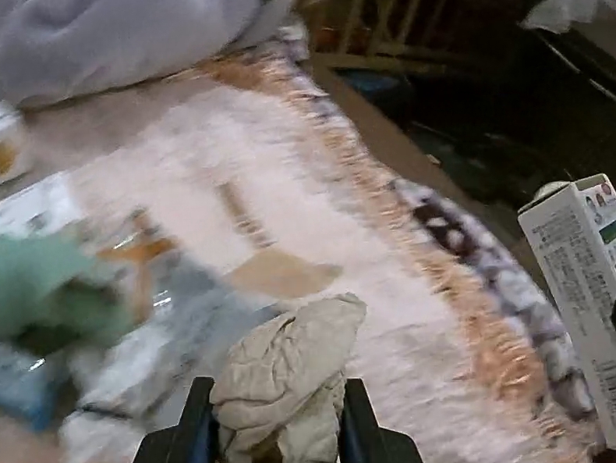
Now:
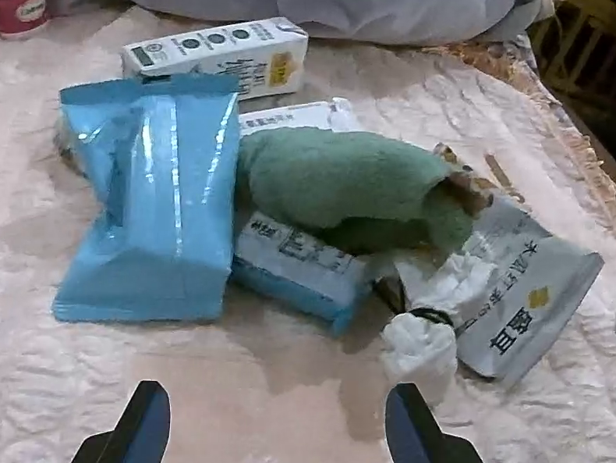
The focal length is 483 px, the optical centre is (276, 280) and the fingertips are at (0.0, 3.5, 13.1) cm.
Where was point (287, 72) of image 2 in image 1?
[10, 157]
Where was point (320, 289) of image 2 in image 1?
[16, 395]
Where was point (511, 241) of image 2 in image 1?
[196, 304]
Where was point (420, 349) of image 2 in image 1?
[87, 446]
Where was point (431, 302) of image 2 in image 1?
[95, 397]
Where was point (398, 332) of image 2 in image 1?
[73, 430]
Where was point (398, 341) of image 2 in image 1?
[73, 439]
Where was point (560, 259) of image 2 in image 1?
[238, 316]
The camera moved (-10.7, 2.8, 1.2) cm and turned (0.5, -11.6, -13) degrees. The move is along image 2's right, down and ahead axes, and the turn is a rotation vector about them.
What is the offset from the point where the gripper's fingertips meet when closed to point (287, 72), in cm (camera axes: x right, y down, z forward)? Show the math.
Match in image 1: (10, 157)
Lens distortion: too large to triangulate
Estimated depth ≈ 30.7 cm
Right of the camera ≈ 0.8 cm
Down from the camera ≈ -14.1 cm
Offset = (right, down, depth) - fingertips = (0.8, -14.1, 30.7) - (0.0, 3.5, 13.1) = (0.8, -17.6, 17.6) cm
Between the fingers? no
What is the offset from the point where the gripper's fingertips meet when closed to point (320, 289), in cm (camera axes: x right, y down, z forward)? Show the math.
Match in image 1: (16, 395)
Lens distortion: too large to triangulate
Estimated depth ≈ 20.1 cm
Right of the camera = (x - centre x) · depth / focal length = (320 - 276) · 20.1 / 483 = 1.8 cm
Down from the camera = (y - centre y) · depth / focal length = (289 - 280) · 20.1 / 483 = 0.4 cm
Offset = (right, down, depth) - fingertips = (1.8, 0.4, 20.1) - (0.0, 3.5, 13.1) = (1.8, -3.1, 7.0) cm
Between the fingers? no
